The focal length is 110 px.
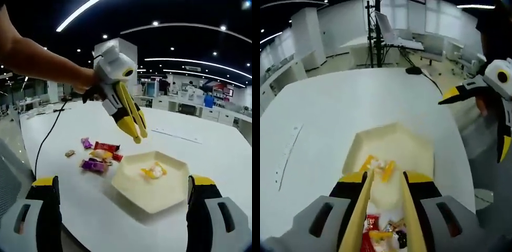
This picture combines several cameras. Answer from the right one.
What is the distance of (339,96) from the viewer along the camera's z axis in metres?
0.45

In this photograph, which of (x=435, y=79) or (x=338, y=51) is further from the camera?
(x=338, y=51)

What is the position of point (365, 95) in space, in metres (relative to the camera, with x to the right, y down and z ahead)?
(-0.085, -0.126, 0.439)

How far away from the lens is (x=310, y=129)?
0.33 metres

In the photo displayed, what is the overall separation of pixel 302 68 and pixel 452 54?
4.78 meters

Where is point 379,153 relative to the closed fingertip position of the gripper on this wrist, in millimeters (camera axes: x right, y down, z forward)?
(-10, 22, 150)

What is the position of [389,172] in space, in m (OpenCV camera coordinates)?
(0.009, 0.106, 0.236)

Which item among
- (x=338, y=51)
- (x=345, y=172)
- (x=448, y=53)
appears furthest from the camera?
(x=338, y=51)

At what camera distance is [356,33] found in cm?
290.9

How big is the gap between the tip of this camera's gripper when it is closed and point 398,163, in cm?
14.4

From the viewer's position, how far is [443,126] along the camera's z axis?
0.33 meters

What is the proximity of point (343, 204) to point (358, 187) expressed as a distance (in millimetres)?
24

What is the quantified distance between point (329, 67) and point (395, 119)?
3557 mm

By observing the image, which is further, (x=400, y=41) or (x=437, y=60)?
(x=437, y=60)

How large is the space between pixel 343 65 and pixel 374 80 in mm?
2858

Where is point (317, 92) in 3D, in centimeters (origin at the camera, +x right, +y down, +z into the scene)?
(-36.2, -17.6, 48.7)

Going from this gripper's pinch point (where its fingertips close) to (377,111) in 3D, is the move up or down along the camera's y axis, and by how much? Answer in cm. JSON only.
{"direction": "up", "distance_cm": 9.8}

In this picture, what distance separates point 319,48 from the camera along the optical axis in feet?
8.70

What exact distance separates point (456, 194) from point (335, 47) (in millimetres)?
4949

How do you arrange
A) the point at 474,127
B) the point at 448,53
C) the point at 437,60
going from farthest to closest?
the point at 448,53
the point at 437,60
the point at 474,127

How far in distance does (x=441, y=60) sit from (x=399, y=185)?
2.55 metres

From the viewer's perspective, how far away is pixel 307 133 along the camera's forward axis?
1.057ft

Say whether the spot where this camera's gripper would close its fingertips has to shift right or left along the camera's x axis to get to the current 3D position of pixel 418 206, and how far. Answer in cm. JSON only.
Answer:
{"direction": "right", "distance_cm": 2.6}

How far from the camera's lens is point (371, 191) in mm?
213

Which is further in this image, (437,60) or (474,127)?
(437,60)

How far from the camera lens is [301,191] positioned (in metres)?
0.20

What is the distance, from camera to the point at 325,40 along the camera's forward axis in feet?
9.43
